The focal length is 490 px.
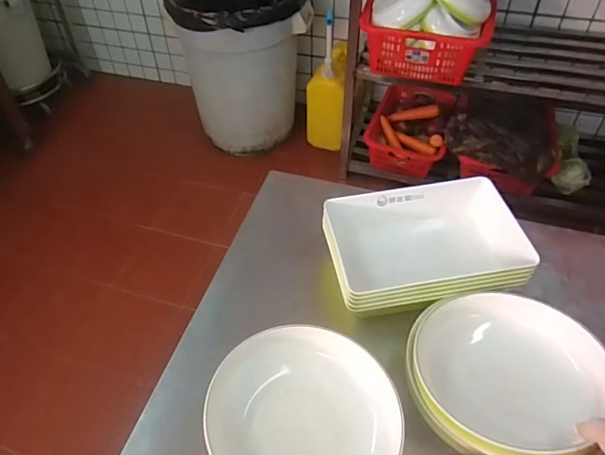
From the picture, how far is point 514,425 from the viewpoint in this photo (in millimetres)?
679

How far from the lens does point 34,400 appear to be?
160.5 centimetres

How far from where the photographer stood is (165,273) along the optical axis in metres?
1.97

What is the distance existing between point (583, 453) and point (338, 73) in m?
1.76

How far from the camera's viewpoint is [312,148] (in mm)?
2327

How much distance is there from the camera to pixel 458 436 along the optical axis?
2.053 ft

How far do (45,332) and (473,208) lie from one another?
1.62 metres

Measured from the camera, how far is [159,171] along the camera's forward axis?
2.28 metres

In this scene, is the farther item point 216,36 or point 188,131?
point 188,131

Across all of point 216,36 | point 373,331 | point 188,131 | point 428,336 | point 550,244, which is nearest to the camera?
point 428,336

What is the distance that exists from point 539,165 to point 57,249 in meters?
1.92

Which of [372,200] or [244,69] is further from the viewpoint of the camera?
[244,69]

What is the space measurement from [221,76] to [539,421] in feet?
5.51

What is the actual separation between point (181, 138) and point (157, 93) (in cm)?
34.9

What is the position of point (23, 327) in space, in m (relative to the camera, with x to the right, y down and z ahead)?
(-1.055, 0.377, 1.801)

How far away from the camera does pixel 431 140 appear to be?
6.517ft

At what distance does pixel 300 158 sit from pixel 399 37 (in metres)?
0.86

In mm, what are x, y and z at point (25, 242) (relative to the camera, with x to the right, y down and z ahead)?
(-1202, 66, 2054)

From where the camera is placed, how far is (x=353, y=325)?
2.677ft

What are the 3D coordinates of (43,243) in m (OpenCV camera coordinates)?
(-1.126, 0.069, 2.064)

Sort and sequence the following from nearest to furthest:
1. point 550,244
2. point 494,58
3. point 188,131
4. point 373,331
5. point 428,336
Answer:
point 428,336 < point 373,331 < point 550,244 < point 494,58 < point 188,131

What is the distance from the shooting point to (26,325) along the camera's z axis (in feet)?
5.92

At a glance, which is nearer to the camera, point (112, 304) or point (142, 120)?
point (112, 304)
